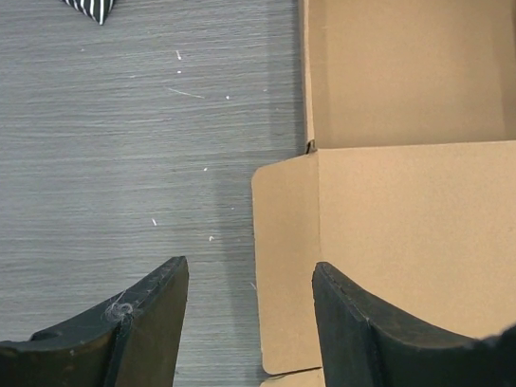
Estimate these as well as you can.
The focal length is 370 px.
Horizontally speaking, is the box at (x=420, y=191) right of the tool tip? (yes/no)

Yes.

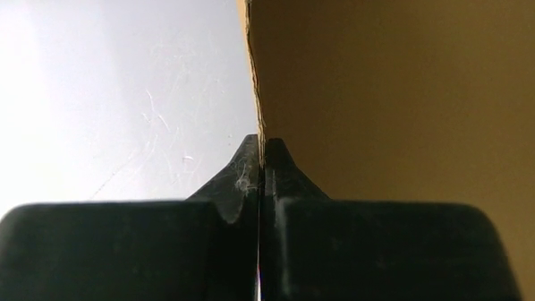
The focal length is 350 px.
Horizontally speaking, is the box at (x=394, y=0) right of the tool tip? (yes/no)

Yes.

